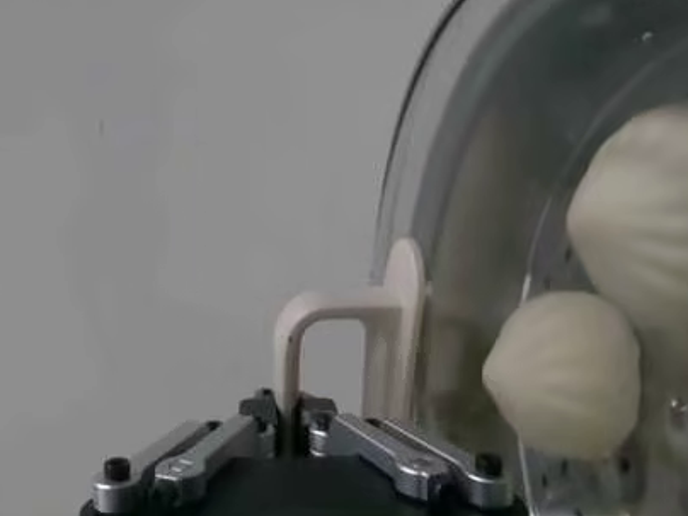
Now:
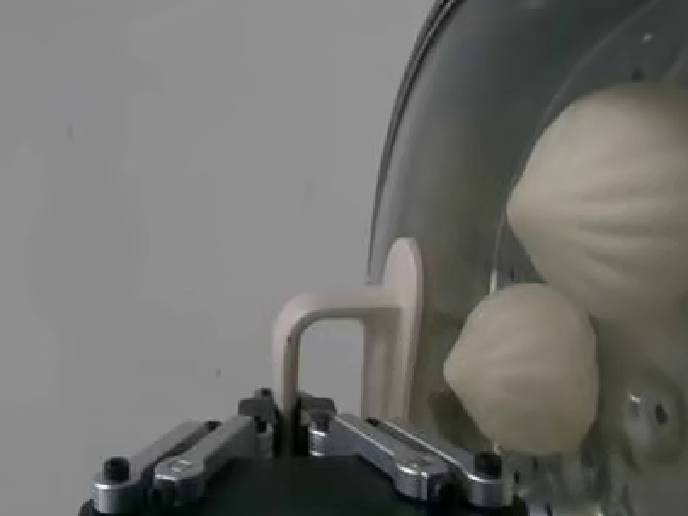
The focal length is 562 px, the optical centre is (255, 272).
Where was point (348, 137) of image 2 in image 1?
[375, 143]
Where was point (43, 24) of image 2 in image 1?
[78, 20]
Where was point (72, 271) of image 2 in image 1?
[96, 266]
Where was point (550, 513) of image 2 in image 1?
out of view
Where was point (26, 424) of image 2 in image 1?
[43, 416]
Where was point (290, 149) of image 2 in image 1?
[317, 153]
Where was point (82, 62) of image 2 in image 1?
[116, 59]
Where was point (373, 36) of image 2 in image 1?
[404, 45]
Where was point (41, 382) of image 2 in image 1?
[60, 375]
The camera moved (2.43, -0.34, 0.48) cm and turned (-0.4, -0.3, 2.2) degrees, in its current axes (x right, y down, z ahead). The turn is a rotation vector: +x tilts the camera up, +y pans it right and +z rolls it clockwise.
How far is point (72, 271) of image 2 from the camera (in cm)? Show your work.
In image 1: (96, 266)
Lens distortion: small
Without the rotation = (96, 266) rotated by (0.4, 0.3, -2.2) degrees = (99, 268)
Shift in x = 99 − 72 = 27 px
Pixels from centre = 99 − 255 = -156 px
Depth = (focal length × move right − pixels from centre × move ahead) / shift = (562 × 2.43 − (-156) × 0.48) / 27 = (1365.66 − (-74.88)) / 27 = 1440.54 / 27 = 53.4 cm
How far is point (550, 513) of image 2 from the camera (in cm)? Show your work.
In image 1: out of view, so can't triangulate
Depth by eye ≈ 27.2 cm
